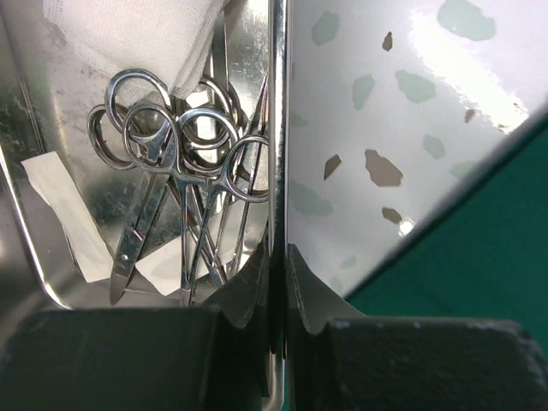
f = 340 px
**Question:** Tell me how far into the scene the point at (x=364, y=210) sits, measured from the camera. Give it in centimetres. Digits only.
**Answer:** 15.6

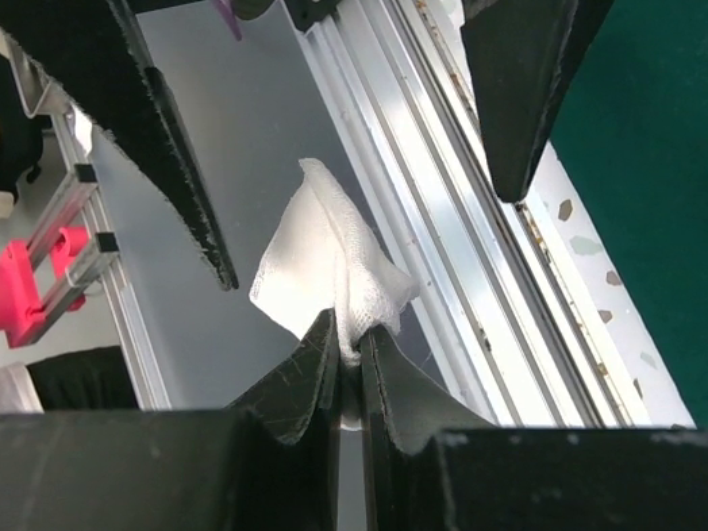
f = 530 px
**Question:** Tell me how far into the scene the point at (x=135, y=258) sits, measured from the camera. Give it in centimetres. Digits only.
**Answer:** 70.0

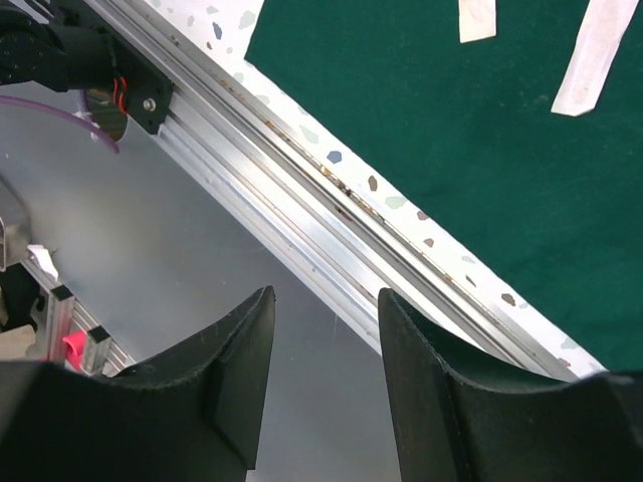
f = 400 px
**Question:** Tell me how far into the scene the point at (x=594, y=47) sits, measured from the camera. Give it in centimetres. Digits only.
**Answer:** 23.5

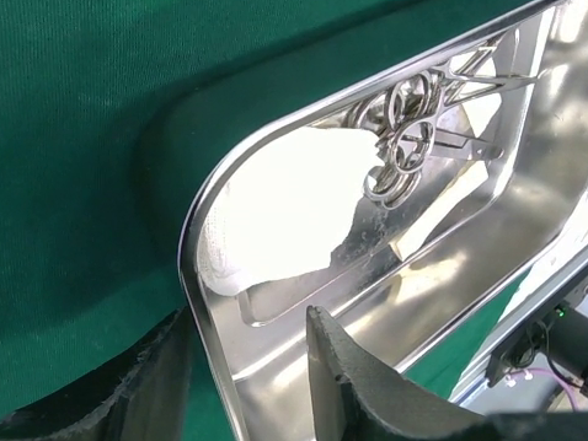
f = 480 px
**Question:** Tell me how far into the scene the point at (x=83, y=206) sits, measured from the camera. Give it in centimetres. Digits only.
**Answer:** 13.4

